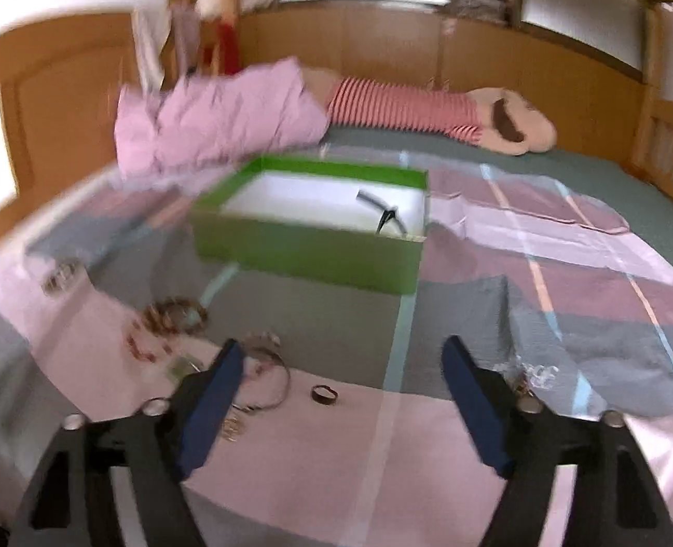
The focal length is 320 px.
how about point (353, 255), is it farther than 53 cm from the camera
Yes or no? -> No.
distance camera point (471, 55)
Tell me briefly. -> Around 95.6 cm.
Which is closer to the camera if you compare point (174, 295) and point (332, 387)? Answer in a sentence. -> Point (332, 387) is in front.
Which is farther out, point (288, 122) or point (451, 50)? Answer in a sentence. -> The more distant is point (451, 50).
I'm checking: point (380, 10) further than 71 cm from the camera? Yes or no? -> Yes.
